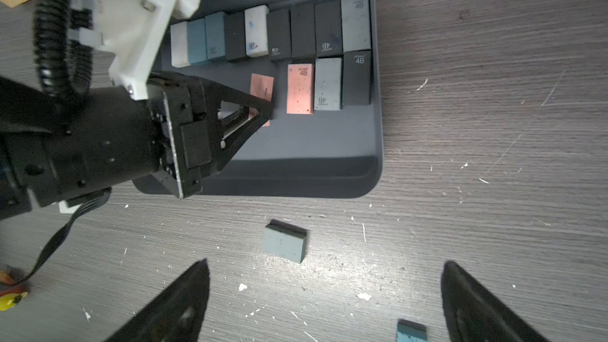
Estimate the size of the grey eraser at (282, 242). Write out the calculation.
Actual size ≈ 4.6 cm
Endpoints: (263, 236), (304, 249)
Size in the image = √((304 - 263)² + (249 - 236)²) = 43 px
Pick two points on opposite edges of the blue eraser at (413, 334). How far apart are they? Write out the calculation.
Actual size ≈ 2.5 cm
Endpoints: (397, 334), (426, 334)
Size in the image = 426 - 397 = 29 px
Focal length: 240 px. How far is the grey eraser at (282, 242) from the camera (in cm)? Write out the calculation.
Depth = focal length × actual size / size in the image = 240 × 4.6 / 43 = 25.7 cm
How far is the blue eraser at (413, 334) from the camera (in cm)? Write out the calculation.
Depth = focal length × actual size / size in the image = 240 × 2.5 / 29 = 20.7 cm
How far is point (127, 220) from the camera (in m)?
0.330
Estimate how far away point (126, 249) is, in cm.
33.1
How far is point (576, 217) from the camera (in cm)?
17.7
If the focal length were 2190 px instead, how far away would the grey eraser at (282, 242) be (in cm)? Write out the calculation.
Depth = focal length × actual size / size in the image = 2190 × 4.6 / 43 = 234.3 cm
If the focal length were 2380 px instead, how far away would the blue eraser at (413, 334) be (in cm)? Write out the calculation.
Depth = focal length × actual size / size in the image = 2380 × 2.5 / 29 = 205.2 cm
